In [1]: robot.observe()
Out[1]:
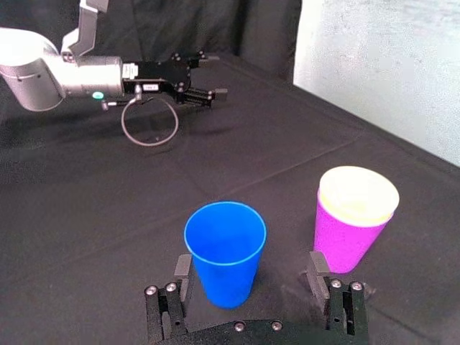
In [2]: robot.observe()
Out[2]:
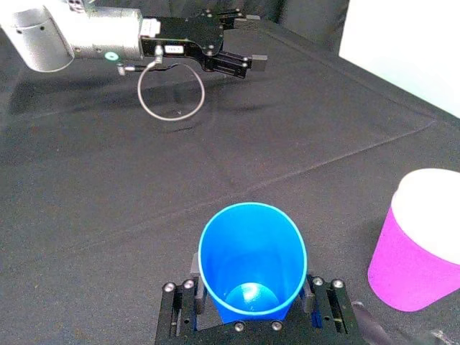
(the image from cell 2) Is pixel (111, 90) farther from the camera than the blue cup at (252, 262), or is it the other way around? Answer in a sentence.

Out of pixel (111, 90) and the blue cup at (252, 262), the one further from the camera is pixel (111, 90).

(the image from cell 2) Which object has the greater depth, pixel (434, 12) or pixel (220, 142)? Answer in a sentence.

Out of pixel (434, 12) and pixel (220, 142), the one further from the camera is pixel (434, 12).

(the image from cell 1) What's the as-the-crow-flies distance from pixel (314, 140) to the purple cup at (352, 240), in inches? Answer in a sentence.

The 3D distance between pixel (314, 140) and the purple cup at (352, 240) comes to 11 inches.

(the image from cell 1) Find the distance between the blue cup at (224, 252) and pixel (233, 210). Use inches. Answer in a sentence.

Measured point to point, the blue cup at (224, 252) and pixel (233, 210) are 2 inches apart.

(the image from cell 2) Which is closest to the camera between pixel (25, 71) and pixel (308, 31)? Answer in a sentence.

Depth-wise, of pixel (25, 71) and pixel (308, 31), the nearer is pixel (25, 71).

